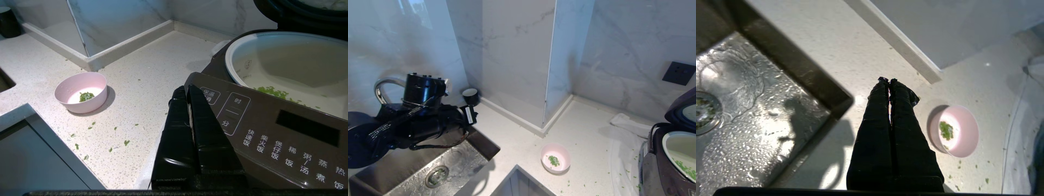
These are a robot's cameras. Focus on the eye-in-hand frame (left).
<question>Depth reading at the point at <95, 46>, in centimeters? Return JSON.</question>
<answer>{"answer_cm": 52.2}</answer>
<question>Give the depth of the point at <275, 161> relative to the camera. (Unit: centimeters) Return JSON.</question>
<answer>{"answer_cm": 12.5}</answer>
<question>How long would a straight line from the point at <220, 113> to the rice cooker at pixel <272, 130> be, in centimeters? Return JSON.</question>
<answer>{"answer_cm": 4.4}</answer>
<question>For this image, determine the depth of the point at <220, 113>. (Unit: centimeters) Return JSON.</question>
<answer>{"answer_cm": 16.1}</answer>
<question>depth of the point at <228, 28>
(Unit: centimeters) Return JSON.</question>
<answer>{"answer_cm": 63.3}</answer>
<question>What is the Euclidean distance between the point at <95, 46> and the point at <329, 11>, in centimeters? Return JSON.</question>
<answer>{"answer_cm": 54.9}</answer>
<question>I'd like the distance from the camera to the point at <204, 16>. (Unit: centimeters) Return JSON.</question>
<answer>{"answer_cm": 66.8}</answer>
